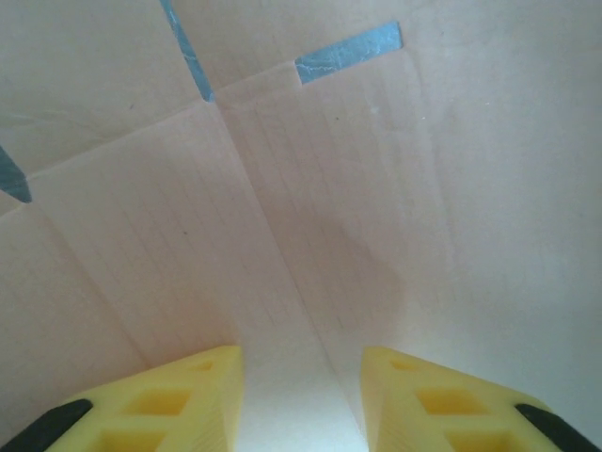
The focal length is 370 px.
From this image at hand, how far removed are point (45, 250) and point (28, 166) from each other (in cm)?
1.7

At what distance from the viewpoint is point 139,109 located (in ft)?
0.23

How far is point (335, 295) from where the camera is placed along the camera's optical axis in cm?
9.0

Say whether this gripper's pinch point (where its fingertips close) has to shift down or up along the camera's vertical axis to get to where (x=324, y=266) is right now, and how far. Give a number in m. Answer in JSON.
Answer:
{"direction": "up", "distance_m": 0.025}

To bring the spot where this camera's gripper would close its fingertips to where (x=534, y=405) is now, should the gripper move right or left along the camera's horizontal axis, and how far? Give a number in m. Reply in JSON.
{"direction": "right", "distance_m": 0.040}

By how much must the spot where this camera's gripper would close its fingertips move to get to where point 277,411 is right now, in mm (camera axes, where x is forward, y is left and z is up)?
(3, 6, -14)

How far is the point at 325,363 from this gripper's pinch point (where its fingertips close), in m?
0.007

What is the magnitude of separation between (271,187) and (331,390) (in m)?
0.06

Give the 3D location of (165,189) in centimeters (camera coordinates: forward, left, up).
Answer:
(7.6, 2.7, 0.8)

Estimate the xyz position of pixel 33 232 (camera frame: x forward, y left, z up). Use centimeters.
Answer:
(7.4, 5.3, -0.1)

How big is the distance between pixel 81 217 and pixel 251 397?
0.194ft

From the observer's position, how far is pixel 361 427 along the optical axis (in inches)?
3.99

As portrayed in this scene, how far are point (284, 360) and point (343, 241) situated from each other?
1.33 inches

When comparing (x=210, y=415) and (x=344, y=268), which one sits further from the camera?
(x=344, y=268)

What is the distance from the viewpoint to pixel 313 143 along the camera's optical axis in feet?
0.25

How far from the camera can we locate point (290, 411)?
0.10 meters

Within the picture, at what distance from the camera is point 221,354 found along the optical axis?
0.275 ft

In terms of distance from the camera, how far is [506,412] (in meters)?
0.06

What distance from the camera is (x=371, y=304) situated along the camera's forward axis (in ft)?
0.30

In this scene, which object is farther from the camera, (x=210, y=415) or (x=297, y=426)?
(x=297, y=426)

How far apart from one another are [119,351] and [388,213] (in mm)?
69

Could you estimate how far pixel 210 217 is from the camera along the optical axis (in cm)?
7.9

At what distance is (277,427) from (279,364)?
0.02m

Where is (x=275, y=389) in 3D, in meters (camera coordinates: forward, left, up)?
(0.095, 0.005, -0.042)

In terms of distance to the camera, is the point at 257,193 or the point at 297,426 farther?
the point at 297,426
